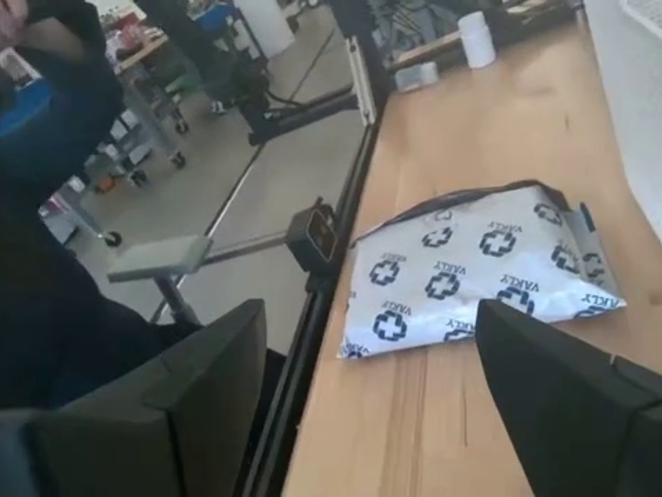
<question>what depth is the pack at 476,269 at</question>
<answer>That's 29.9 centimeters.</answer>
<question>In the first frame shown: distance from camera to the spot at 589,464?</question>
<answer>Around 6.6 centimeters.</answer>
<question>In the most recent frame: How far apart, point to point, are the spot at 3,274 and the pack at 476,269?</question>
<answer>I get 43.9 centimeters.</answer>
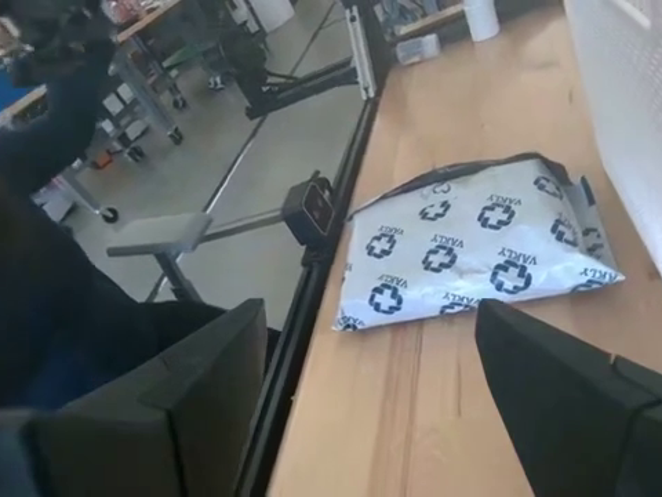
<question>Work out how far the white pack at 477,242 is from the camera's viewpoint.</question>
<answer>About 29.4 centimeters from the camera.</answer>
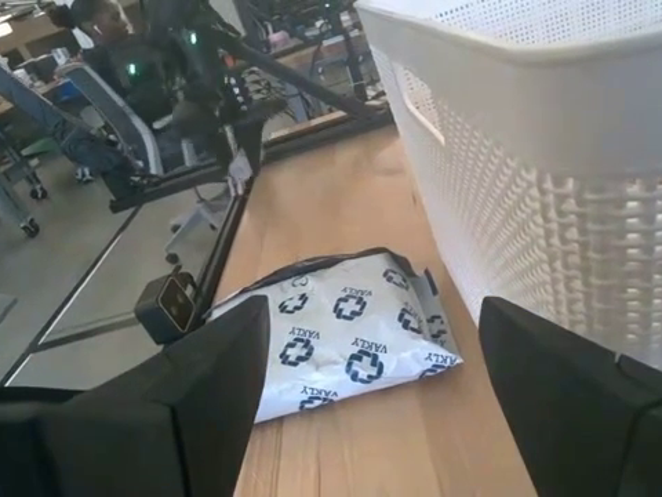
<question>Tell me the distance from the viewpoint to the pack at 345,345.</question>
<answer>The camera is 29.1 centimeters from the pack at 345,345.</answer>
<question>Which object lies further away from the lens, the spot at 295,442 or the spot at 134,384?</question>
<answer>The spot at 295,442, by depth.</answer>
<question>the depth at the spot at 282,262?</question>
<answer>Looks like 49.3 centimeters.</answer>
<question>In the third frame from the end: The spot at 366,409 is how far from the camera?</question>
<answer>Depth: 30.8 centimeters.</answer>
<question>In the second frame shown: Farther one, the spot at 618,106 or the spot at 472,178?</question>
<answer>The farther one is the spot at 472,178.</answer>
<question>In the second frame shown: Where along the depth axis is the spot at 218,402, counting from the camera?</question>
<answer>I'd say 7.2 centimeters.</answer>
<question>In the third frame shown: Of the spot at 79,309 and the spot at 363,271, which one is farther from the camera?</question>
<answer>My answer is the spot at 79,309.</answer>
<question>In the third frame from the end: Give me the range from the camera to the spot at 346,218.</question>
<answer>51.3 centimeters, roughly.</answer>
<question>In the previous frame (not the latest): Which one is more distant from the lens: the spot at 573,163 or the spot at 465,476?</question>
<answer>It's the spot at 573,163.</answer>
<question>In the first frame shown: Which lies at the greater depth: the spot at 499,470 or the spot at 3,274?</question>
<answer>The spot at 3,274 is farther.</answer>
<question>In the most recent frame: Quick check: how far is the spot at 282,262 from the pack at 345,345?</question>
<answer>Around 21.7 centimeters.</answer>
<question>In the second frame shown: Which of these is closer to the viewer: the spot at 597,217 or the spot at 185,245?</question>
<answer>The spot at 597,217 is closer.</answer>
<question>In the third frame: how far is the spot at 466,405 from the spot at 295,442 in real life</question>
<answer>I'd say 11.2 centimeters.</answer>
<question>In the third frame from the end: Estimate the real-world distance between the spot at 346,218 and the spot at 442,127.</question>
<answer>Straight line: 19.2 centimeters.</answer>
